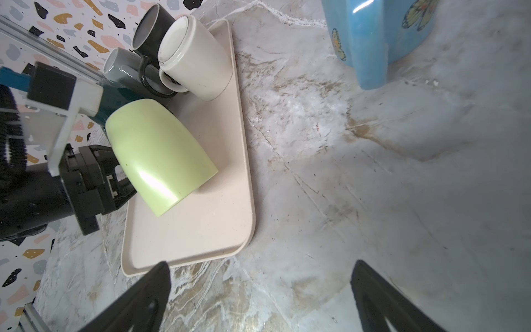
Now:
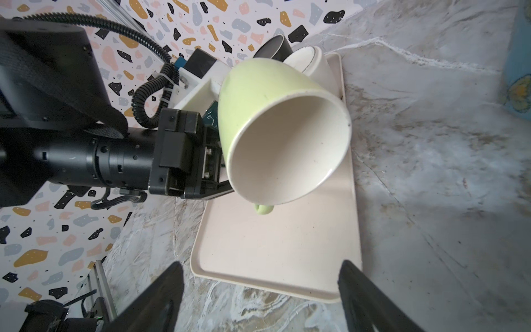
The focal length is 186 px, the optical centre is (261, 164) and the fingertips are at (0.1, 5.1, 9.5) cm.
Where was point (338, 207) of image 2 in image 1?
[238, 172]
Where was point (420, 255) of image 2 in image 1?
[292, 193]
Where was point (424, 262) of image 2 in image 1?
[295, 197]
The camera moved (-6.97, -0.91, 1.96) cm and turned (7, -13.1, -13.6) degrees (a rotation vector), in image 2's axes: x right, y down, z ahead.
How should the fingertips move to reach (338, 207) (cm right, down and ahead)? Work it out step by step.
In image 1: (238, 172)
Lens distortion: small
With the camera's turn undone = (238, 172) rotated by (-7, 13.1, 13.6) degrees = (276, 194)
Parallax in x = 276 - 338 = -62 px
Pixels from centre = 276 - 261 = 15 px
Depth = (focal length * move right - pixels from centre * move ahead) / parallax = (186 * (-6.97) - 15 * 1.96) / (-62) = (-1296.42 - 29.4) / (-62) = -1325.82 / (-62) = 21.4 cm
Right of the camera: about 8.9 cm
Down from the camera: about 4.6 cm
From the fingertips = (right, down, depth) - fingertips = (8.9, 4.6, 21.4) - (0.1, 5.1, 9.5) = (8.8, -0.5, 11.9) cm
Between the fingers? no
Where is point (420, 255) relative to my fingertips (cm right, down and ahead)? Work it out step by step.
In image 1: (292, 193)
Lens distortion: small
With the camera's turn undone = (292, 193) rotated by (-7, 13.1, 13.6) degrees = (328, 232)
Parallax in x = 328 - 420 = -92 px
Pixels from centre = 328 - 261 = 67 px
Depth = (focal length * move right - pixels from centre * move ahead) / parallax = (186 * (-6.97) - 67 * 1.96) / (-92) = (-1296.42 - 131.32) / (-92) = -1427.74 / (-92) = 15.5 cm
Right of the camera: about 13.2 cm
Down from the camera: about 7.0 cm
From the fingertips = (right, down, depth) - fingertips = (13.2, 7.0, 15.5) - (0.1, 5.1, 9.5) = (13.1, 1.9, 6.0) cm
Between the fingers? no
